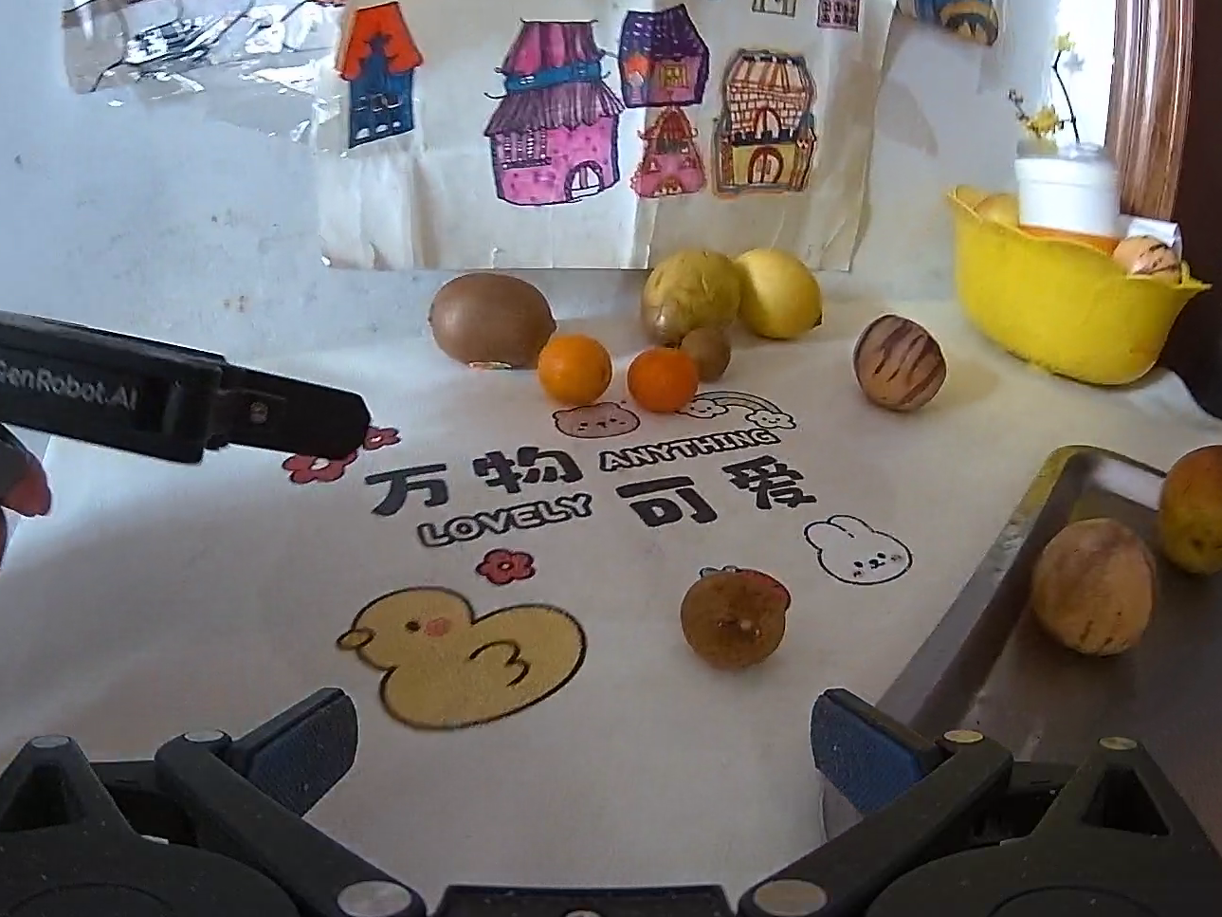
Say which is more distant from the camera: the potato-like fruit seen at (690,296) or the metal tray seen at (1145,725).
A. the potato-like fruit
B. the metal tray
A

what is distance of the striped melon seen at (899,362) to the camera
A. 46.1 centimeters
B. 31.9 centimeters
B

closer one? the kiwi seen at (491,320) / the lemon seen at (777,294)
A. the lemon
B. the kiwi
B

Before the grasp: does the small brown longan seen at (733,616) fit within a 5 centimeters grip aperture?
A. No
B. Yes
B

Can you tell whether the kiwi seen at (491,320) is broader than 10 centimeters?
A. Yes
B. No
B

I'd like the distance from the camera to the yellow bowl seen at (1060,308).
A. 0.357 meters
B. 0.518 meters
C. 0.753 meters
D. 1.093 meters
A

